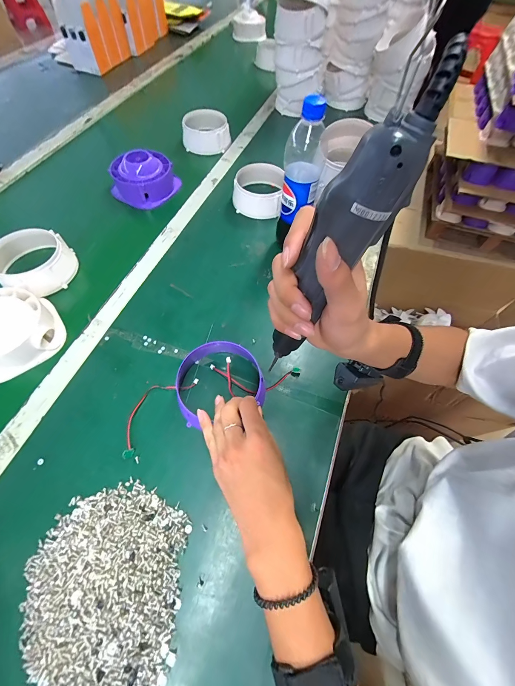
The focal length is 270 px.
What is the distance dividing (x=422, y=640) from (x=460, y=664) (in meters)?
0.034

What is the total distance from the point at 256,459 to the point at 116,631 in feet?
0.731

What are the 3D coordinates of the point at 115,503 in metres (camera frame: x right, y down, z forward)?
(-0.173, 0.196, 0.334)

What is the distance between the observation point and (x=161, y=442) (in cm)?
37.6

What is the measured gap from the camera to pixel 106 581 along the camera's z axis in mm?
287

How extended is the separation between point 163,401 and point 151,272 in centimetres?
25.5

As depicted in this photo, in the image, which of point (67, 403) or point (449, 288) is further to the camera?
point (449, 288)

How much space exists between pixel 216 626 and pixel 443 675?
21.0cm

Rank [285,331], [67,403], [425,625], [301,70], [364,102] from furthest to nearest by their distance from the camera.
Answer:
[364,102]
[301,70]
[67,403]
[425,625]
[285,331]

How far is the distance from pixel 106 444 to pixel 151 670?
0.234 metres

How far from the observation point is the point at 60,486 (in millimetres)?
347

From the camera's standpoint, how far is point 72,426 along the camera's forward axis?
37.9 cm

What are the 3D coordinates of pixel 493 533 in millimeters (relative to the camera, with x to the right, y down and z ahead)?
(231, 187, 268)

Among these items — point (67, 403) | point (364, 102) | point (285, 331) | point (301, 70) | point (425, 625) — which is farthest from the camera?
point (364, 102)

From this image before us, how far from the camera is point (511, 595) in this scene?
0.773ft

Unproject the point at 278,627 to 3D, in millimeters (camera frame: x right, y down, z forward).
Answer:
(18, 244, 234)

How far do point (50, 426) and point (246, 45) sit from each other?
70.18 inches

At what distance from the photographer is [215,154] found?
73.6 cm

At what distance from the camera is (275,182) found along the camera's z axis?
64.7 cm

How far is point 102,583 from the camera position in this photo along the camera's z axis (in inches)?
11.23

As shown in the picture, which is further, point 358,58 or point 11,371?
point 358,58

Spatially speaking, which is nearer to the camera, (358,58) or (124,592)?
(124,592)

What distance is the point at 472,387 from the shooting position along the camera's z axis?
13.87 inches
